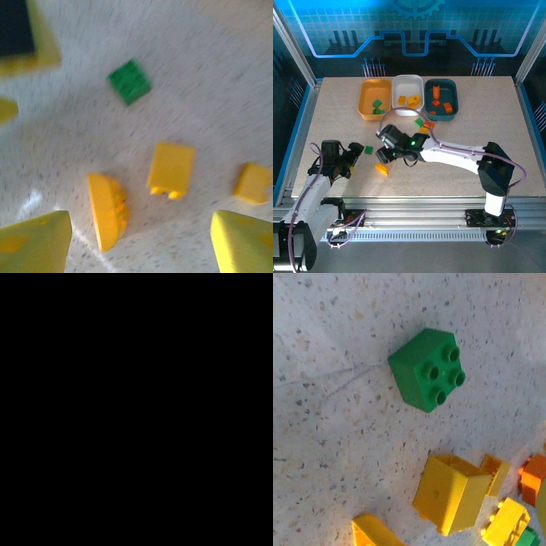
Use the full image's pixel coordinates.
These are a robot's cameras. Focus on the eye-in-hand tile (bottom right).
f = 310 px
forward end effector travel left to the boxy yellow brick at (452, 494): 6.9 cm
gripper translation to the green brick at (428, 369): right 2.0 cm, up 1.1 cm, forward 6.6 cm
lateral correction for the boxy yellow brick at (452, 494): right
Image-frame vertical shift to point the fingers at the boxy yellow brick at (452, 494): down
